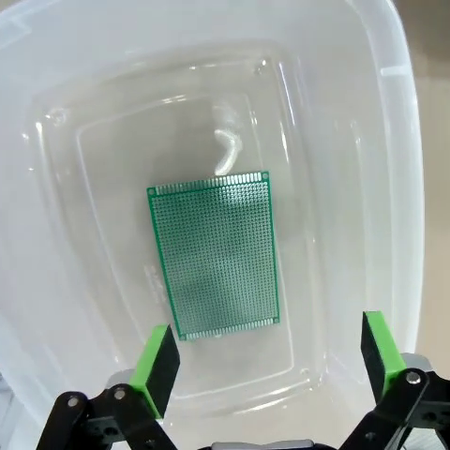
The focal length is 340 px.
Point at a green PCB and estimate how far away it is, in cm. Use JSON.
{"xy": [215, 256], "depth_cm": 23.4}
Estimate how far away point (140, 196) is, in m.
0.212
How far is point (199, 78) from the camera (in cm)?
19.6
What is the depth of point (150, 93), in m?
0.192
